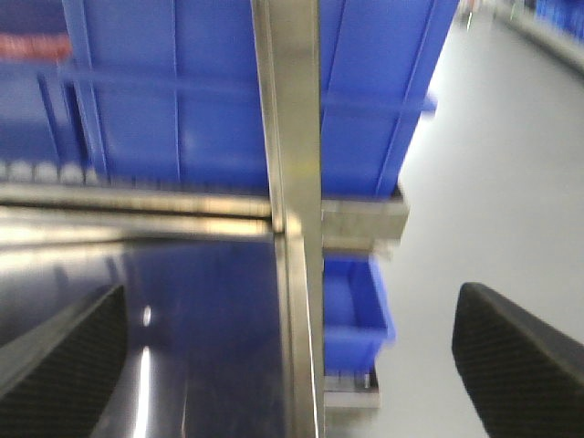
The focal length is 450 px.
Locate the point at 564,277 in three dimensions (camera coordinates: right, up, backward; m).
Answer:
(1.013, -0.273, -1.696)

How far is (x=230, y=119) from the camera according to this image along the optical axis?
0.595 metres

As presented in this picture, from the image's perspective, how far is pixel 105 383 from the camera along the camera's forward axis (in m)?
0.107

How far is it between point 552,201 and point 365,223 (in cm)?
176.4

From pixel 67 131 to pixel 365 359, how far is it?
0.839 metres

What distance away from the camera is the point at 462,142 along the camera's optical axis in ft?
8.230

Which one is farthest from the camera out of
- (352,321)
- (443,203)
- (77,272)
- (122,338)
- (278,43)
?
(443,203)

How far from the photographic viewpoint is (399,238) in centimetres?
69.2

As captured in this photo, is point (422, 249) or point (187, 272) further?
point (422, 249)

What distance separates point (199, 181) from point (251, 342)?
27.4cm

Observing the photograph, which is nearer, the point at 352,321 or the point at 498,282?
the point at 352,321

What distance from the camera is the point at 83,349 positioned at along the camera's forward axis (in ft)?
0.314

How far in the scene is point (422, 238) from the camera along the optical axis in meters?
1.893

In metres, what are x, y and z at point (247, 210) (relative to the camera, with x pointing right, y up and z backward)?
(-0.063, -0.008, -0.636)

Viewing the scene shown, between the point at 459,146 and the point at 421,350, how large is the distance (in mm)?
1380

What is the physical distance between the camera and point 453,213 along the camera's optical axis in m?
2.019

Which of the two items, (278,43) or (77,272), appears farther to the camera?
(77,272)

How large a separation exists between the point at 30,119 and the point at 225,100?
289mm

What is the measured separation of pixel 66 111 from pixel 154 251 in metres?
0.238

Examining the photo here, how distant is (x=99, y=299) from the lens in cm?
10.6

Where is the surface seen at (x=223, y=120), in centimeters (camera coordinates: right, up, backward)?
(-9.1, 11.1, -59.6)

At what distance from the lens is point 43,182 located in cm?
61.0

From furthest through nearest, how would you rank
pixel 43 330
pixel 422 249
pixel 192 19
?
pixel 422 249 > pixel 192 19 > pixel 43 330
